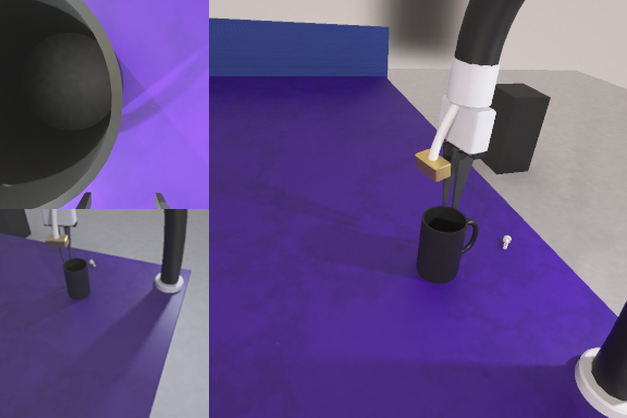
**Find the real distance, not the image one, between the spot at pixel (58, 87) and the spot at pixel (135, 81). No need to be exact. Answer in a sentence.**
The distance separating the spot at pixel (58, 87) and the spot at pixel (135, 81) is roughly 2 inches.

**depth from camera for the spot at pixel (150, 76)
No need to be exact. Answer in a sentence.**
From the viewpoint of this photo, the spot at pixel (150, 76) is 7 inches away.

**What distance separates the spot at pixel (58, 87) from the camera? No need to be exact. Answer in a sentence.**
Measured from the camera, the spot at pixel (58, 87) is 7 inches away.

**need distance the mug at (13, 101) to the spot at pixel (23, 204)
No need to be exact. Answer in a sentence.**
The direct distance between the mug at (13, 101) and the spot at pixel (23, 204) works out to 4 inches.

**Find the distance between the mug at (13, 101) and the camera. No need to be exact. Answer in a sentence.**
Measured from the camera, the mug at (13, 101) is 6 inches away.

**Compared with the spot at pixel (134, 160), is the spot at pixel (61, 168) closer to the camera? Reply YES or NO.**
YES

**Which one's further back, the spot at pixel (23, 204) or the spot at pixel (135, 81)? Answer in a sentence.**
Looking at the spot at pixel (23, 204) and the spot at pixel (135, 81), the one further back is the spot at pixel (135, 81).

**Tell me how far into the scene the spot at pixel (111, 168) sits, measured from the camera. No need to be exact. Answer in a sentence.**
Looking through the camera, the spot at pixel (111, 168) is about 7 inches away.

